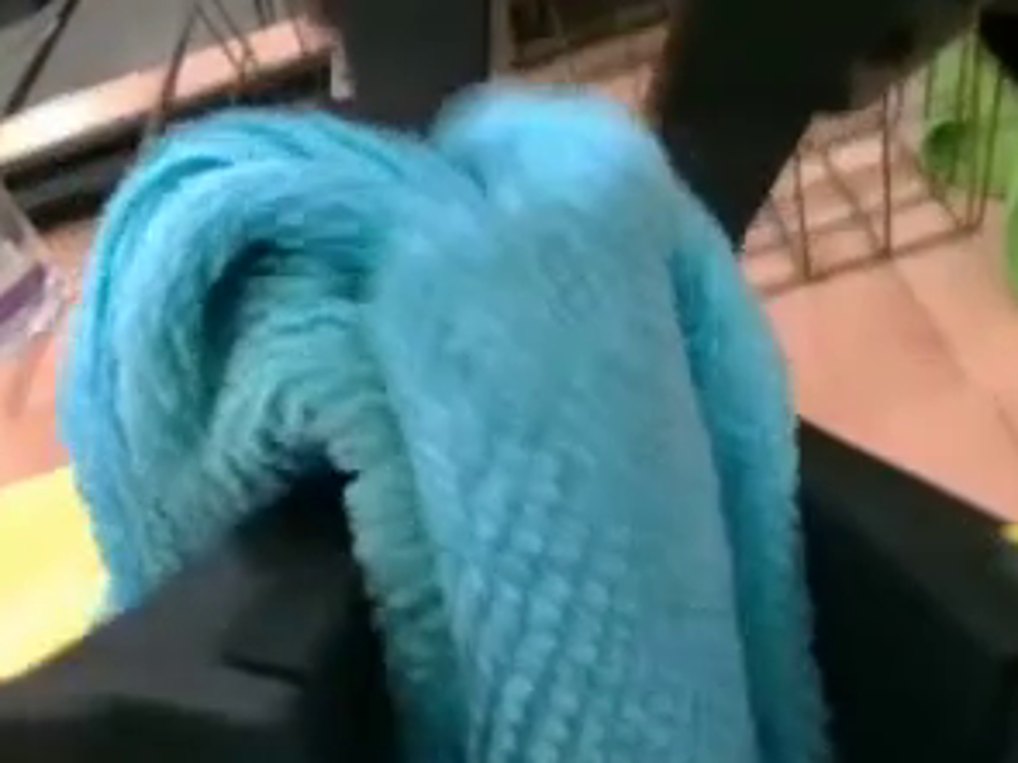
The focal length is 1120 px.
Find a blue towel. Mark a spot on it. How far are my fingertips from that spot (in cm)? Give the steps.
Where the fingertips would meet: pixel (582, 469), depth ≈ 11.0 cm
Blue towel: pixel (540, 454), depth ≈ 7.3 cm
Forward = object depth − fingertip depth = 7.3 − 11.0 = -3.7 cm
Right of the fingertips ≈ -0.6 cm
Down from the fingertips ≈ -0.7 cm
Total distance = √(forward² + right² + down²) = √((-3.7)² + (-0.6)² + (-0.7)²) = 3.8 cm
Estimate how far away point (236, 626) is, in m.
0.06
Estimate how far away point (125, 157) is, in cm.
64.7
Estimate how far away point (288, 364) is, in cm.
7.9
